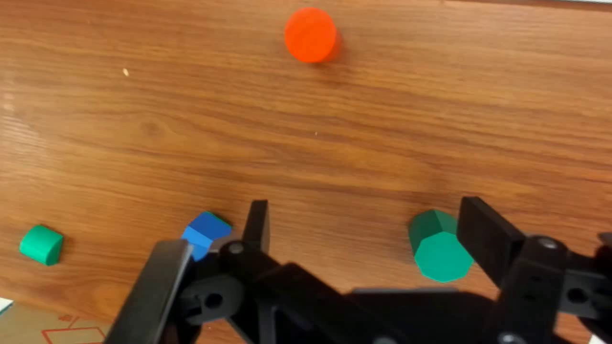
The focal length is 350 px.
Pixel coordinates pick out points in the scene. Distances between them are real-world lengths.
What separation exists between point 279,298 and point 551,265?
0.254 feet

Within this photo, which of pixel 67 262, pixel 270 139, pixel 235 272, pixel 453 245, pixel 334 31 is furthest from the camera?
pixel 67 262

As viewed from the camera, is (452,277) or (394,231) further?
(394,231)

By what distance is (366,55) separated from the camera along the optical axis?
261 mm

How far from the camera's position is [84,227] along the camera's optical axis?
0.358m

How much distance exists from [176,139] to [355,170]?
0.522ft

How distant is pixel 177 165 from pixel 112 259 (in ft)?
0.444

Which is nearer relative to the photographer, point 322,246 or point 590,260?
point 590,260

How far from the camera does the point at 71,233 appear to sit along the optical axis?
0.363 m

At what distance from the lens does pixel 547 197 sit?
0.880ft

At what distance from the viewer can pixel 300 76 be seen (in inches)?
10.82

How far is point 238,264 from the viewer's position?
0.106 m

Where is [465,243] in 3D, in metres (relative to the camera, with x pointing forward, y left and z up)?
(0.157, -0.071, -0.032)

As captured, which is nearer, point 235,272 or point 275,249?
point 235,272

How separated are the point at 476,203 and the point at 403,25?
0.512 ft

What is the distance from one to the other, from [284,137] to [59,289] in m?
0.316

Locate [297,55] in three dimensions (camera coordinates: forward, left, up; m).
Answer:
(0.208, 0.006, 0.070)

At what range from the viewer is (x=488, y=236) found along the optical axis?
13.6cm

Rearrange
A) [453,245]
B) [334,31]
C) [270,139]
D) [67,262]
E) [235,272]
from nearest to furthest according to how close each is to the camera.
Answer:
[235,272]
[334,31]
[453,245]
[270,139]
[67,262]

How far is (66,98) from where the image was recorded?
31.9 centimetres

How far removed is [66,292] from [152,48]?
29.0 centimetres

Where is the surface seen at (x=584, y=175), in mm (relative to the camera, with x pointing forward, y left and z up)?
(259, -205, -2)

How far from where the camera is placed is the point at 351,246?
311mm
